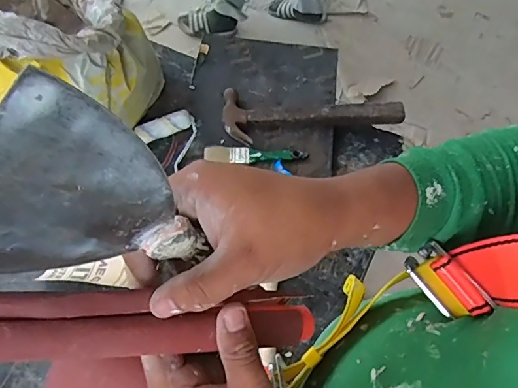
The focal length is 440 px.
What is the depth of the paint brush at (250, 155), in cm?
80.8
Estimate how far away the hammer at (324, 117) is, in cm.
85.0
